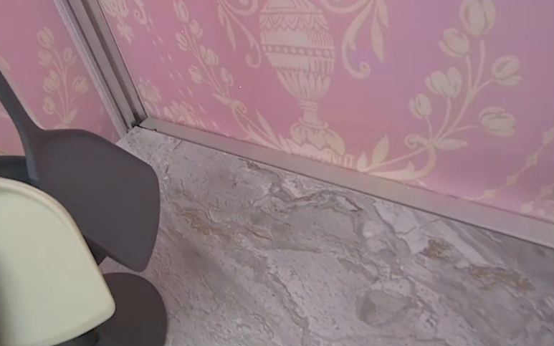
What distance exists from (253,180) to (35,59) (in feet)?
1.082

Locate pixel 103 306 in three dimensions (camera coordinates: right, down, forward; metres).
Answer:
(-0.098, 0.070, 0.256)

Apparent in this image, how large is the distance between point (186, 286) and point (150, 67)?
1.035 feet

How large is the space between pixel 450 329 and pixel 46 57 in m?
0.540

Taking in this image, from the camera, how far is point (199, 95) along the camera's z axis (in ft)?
1.917

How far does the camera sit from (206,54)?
1.736 ft

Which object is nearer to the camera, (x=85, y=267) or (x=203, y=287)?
(x=85, y=267)

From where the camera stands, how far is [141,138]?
0.615 m

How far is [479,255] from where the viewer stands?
372mm

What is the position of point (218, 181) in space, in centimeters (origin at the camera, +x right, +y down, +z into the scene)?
(-6.5, 0.9, 50.5)

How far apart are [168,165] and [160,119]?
15.1 cm

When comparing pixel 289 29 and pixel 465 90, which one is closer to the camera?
pixel 465 90

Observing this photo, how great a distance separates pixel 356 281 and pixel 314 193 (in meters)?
0.103

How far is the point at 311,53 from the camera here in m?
0.441

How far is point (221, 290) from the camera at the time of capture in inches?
15.62

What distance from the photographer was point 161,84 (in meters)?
0.626

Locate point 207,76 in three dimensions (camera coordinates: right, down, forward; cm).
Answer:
(-8.3, -10.2, 55.0)

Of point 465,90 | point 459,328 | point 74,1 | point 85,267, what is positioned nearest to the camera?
point 85,267

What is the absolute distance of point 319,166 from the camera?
0.495 m

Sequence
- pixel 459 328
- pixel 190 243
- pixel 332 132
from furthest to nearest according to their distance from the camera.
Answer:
1. pixel 332 132
2. pixel 190 243
3. pixel 459 328

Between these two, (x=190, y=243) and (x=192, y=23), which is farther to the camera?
(x=192, y=23)

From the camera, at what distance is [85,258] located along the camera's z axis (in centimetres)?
24.9

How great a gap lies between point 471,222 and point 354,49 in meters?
0.153
